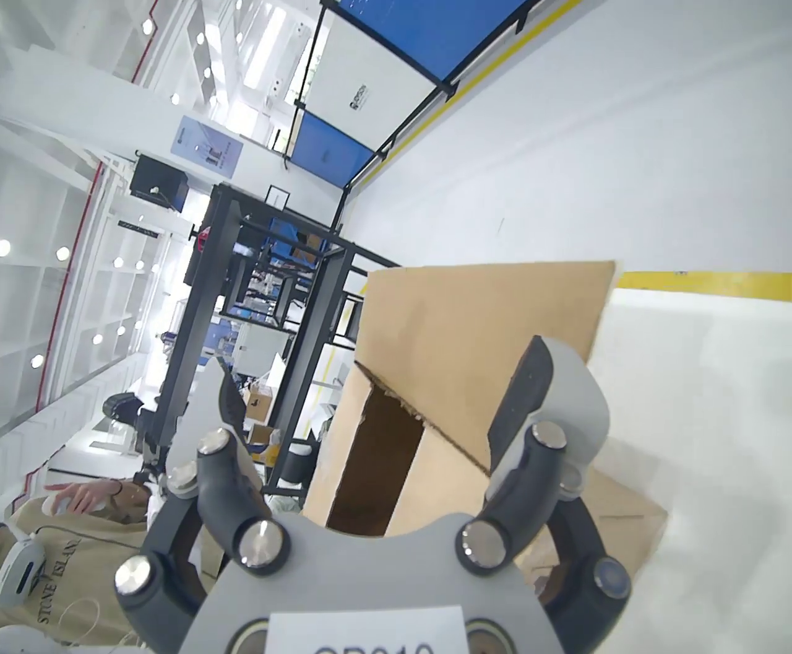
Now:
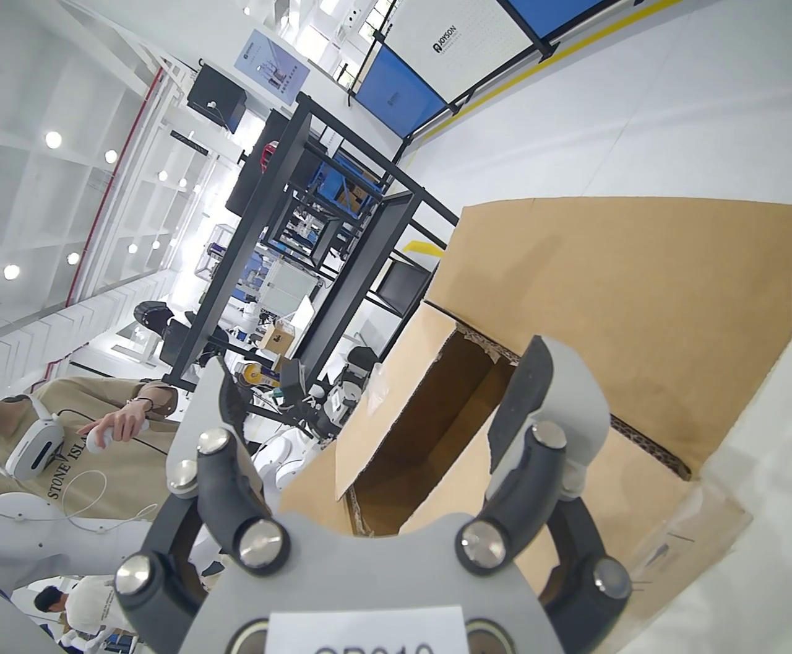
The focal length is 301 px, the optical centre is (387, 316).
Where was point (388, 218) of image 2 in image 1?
[331, 272]
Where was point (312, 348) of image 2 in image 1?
[285, 408]
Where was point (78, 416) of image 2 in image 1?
[57, 531]
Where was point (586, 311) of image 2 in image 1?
[446, 368]
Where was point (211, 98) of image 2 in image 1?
[153, 184]
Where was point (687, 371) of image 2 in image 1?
hidden
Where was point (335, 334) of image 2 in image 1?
[302, 396]
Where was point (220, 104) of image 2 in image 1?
[163, 188]
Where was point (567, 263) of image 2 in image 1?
[431, 326]
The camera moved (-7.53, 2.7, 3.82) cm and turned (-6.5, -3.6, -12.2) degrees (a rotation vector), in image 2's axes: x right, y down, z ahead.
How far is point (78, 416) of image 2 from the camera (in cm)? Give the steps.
In image 1: (57, 531)
Lens distortion: too large to triangulate
Estimated depth ≈ 75.4 cm
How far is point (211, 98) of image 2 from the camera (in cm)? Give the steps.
In image 1: (153, 184)
Lens distortion: too large to triangulate
Estimated depth ≈ 302.6 cm
